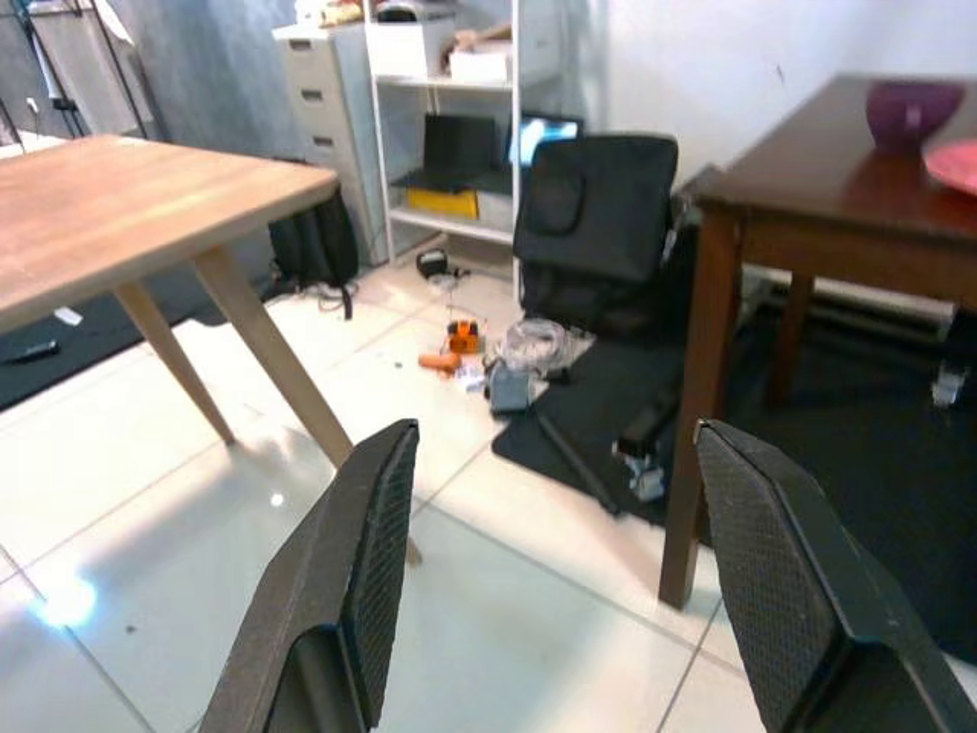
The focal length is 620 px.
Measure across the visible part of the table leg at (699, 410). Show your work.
Physical size ≈ 4.5 cm
Edge pixels: (682, 408), (720, 413)
Size in pixels = √((720 − 682)² + (413 − 408)²) = 38 px
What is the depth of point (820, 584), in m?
0.07
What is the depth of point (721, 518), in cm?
9.9
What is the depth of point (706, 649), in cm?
84.6
